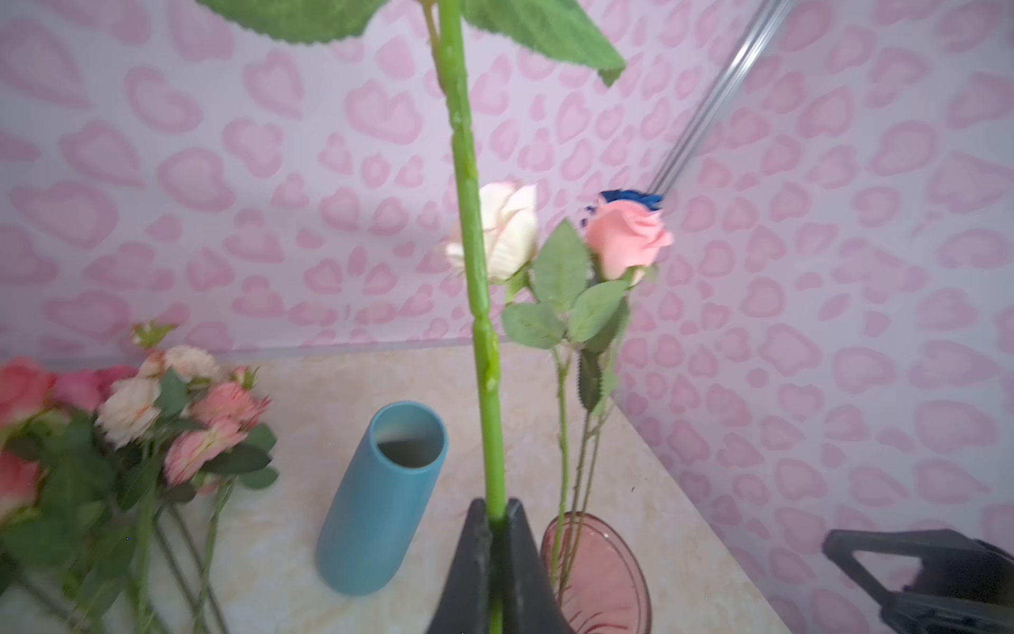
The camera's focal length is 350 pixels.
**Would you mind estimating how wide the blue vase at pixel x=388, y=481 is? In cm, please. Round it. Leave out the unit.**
8

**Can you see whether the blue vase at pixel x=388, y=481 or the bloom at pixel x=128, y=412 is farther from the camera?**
bloom

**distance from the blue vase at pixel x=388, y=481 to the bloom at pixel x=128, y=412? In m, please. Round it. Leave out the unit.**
0.31

